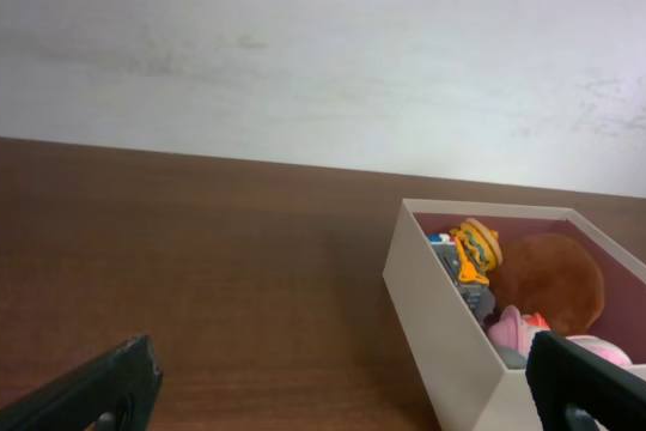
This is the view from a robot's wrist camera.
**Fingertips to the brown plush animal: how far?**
approximately 29.6 centimeters

